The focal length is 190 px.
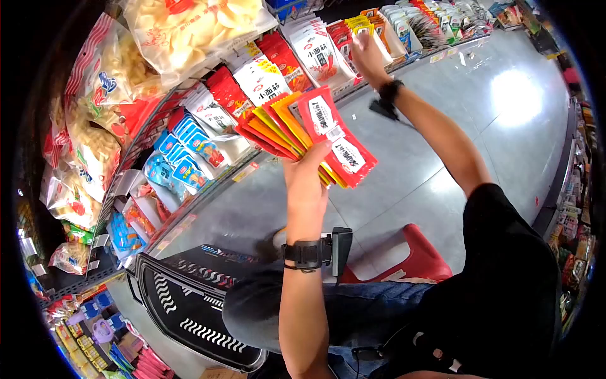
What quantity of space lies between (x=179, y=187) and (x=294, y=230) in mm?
554

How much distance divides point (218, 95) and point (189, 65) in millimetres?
268

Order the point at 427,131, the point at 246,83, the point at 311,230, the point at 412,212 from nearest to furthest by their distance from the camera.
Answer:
the point at 311,230 < the point at 427,131 < the point at 246,83 < the point at 412,212

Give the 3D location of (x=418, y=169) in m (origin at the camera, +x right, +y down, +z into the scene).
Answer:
(0.432, -0.093, 0.684)

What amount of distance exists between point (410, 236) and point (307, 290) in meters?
0.54

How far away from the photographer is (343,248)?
266 mm

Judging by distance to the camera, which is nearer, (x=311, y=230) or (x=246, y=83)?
(x=311, y=230)

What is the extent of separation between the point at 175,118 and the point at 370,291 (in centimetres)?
64.2

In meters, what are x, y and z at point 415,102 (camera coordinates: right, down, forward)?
(0.184, -0.157, 0.275)

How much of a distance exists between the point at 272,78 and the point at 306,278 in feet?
1.43

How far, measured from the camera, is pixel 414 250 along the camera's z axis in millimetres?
535

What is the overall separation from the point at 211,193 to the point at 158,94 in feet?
1.46

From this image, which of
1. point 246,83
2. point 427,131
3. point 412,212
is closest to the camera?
point 427,131

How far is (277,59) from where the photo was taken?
17.00 inches

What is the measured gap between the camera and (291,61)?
1.458 ft

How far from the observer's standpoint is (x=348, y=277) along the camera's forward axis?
59.0cm

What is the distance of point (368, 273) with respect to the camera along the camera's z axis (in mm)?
717

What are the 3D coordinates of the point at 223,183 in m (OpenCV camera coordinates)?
(-0.285, -0.030, 0.596)

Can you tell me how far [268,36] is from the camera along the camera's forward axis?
38.8cm

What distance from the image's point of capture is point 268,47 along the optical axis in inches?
15.96

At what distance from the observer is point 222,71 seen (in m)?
0.40
